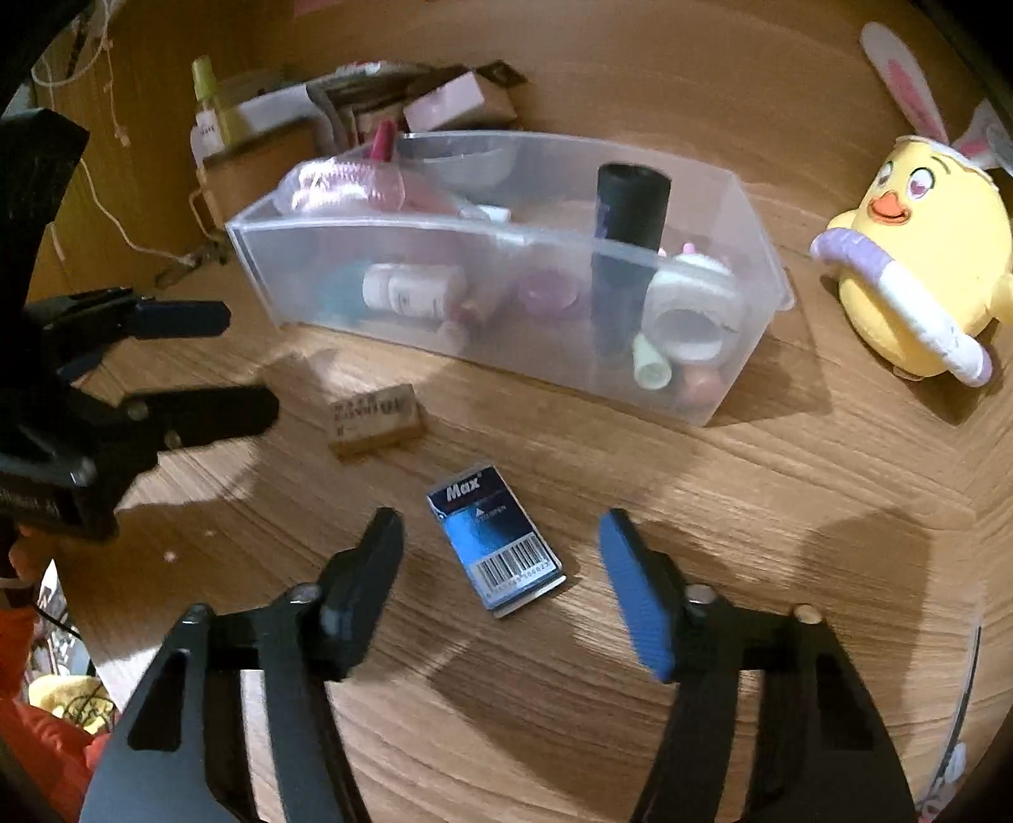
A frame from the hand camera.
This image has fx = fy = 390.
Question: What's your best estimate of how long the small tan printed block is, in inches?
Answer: 1.6in

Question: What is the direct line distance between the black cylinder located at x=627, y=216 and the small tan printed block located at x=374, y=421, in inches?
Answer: 4.8in

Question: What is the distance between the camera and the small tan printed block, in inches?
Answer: 6.0in

